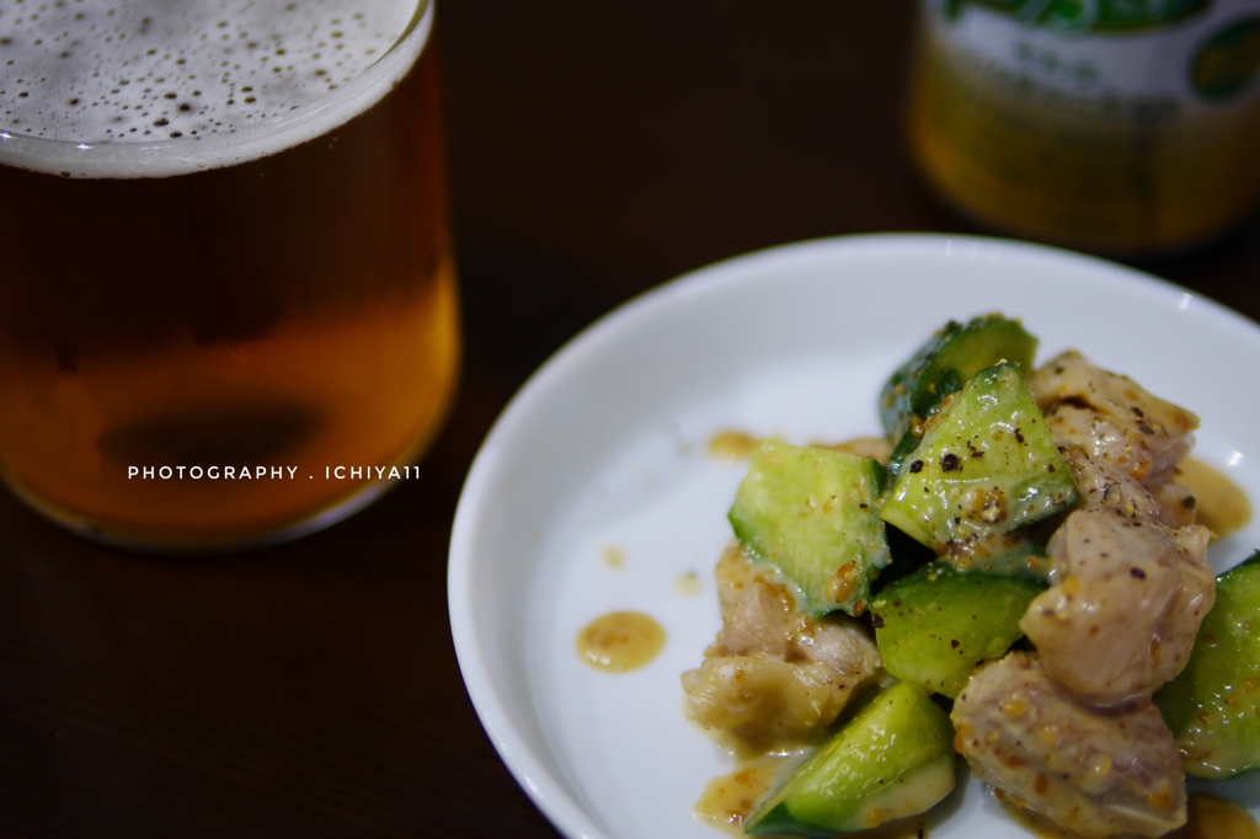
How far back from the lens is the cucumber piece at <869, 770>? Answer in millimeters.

272

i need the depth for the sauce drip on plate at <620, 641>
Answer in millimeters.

315

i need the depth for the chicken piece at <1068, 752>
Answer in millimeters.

269

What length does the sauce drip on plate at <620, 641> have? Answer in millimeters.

15

